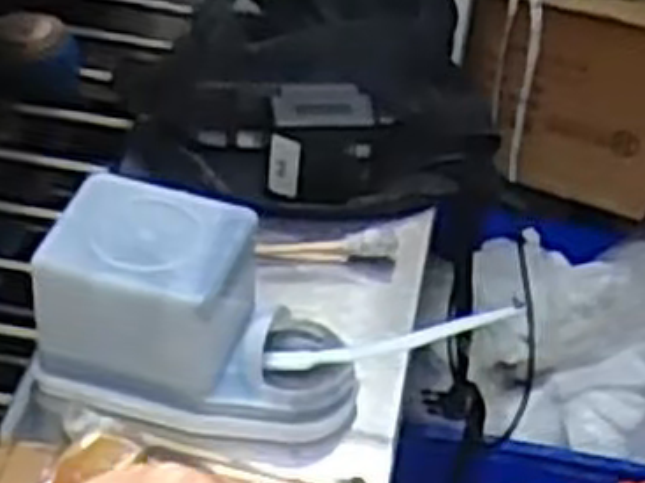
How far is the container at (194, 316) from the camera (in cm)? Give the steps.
Opposite edges: (37, 373), (356, 373)
Physical span ≈ 19.4 cm
Span in pixels = 356 − 37 = 319 px
Focal length ≈ 1310 px
Distance from the camera = focal length × physical span / span in pixels = 1310 × 19.4 / 319 = 79.7 cm
